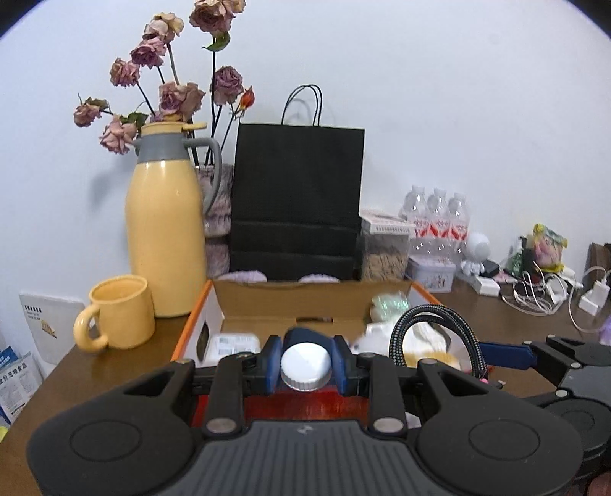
Prompt: depth of the white ribbed cap at (305, 368)
(A) 68 millimeters
(B) 37 millimeters
(C) 124 millimeters
Response: C

Prompt: depth of the yellow jug at (164, 228)
(A) 183 millimeters
(B) 1710 millimeters
(C) 385 millimeters
(D) 811 millimeters
Response: C

Prompt: depth of the white packet at (233, 343)
(A) 547 millimeters
(B) 178 millimeters
(C) 312 millimeters
Response: C

Prompt: depth of the black paper bag at (298, 198)
(A) 1013 millimeters
(B) 1894 millimeters
(C) 542 millimeters
Response: C

Prompt: depth of the open cardboard box at (244, 301)
(A) 913 millimeters
(B) 200 millimeters
(C) 94 millimeters
(D) 428 millimeters
Response: D

Prompt: depth of the yellow mug at (118, 312)
(A) 316 millimeters
(B) 566 millimeters
Response: A

